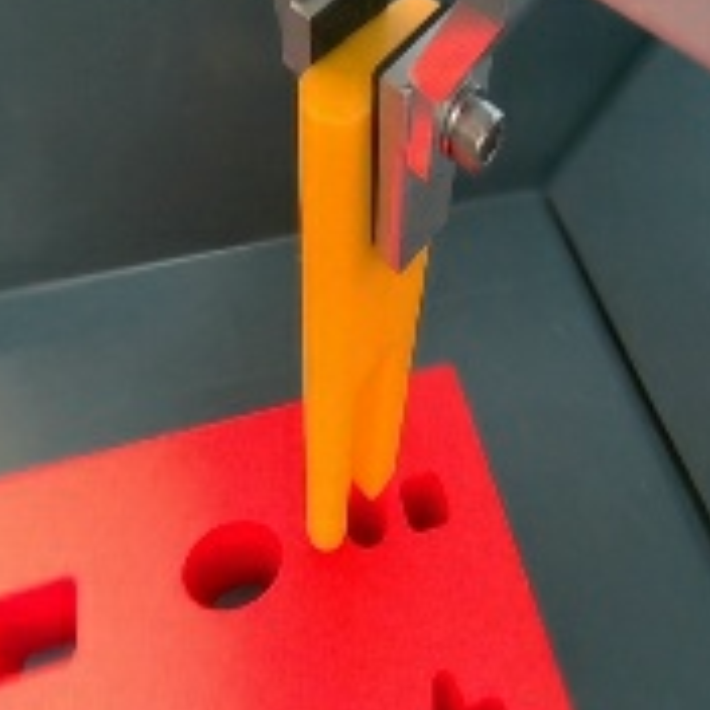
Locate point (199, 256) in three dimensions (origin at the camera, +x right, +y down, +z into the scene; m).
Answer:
(-0.093, -0.044, 0.373)

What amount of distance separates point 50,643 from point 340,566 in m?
0.121

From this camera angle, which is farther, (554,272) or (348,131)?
(554,272)

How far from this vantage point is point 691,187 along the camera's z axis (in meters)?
0.348

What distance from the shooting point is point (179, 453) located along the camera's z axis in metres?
0.258

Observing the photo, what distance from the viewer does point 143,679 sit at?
218mm

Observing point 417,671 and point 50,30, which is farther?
point 50,30

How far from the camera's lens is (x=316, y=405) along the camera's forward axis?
181 millimetres

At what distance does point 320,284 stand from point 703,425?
0.256 m

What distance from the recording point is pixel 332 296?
0.152 m

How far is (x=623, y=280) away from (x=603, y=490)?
98mm

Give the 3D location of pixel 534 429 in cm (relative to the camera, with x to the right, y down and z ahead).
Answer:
(9.5, 3.0, 33.8)

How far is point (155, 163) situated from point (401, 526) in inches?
7.95

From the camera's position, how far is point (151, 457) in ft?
0.841

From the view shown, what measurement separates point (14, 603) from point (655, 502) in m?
0.294

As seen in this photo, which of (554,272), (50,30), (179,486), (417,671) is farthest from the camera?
(554,272)

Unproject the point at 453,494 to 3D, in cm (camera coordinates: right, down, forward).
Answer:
(4.0, 4.3, 26.1)

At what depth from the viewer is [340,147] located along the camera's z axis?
12.5 cm

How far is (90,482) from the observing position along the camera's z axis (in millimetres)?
250

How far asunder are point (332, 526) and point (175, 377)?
142 mm

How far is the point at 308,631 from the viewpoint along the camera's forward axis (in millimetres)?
231

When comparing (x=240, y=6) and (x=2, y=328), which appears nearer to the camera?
(x=240, y=6)

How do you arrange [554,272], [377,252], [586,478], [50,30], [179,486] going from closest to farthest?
[377,252] → [179,486] → [50,30] → [586,478] → [554,272]
